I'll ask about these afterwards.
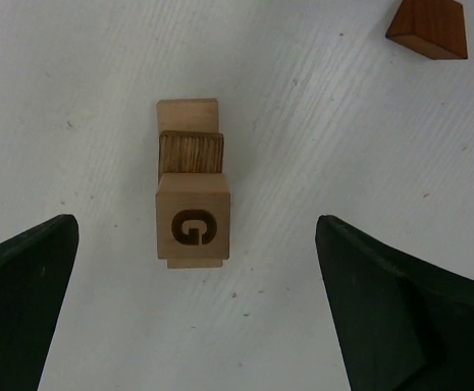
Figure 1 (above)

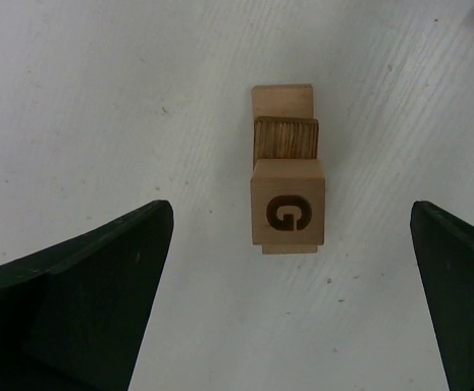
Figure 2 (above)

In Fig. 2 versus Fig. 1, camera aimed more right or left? left
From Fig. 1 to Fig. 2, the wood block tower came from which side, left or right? left
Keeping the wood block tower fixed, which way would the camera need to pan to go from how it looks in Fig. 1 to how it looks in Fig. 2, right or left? left
